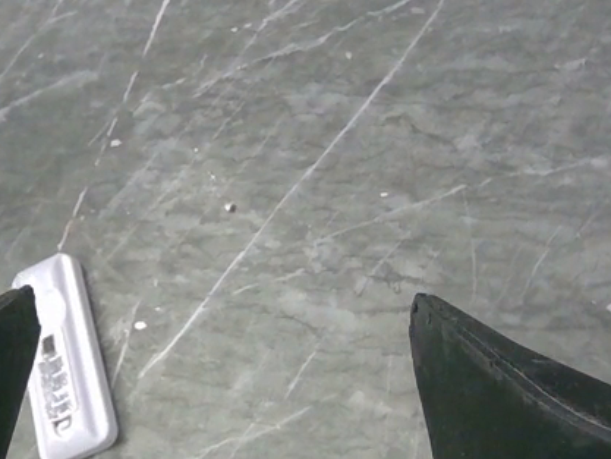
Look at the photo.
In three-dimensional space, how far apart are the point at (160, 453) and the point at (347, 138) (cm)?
About 22.3 centimetres.
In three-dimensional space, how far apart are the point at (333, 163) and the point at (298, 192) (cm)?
About 2.9 centimetres.
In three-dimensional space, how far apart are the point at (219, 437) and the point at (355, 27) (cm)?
About 28.3 centimetres.
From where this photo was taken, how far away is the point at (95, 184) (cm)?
About 44.7 centimetres.
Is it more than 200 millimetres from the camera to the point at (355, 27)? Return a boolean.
True
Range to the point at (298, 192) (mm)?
About 404 millimetres.
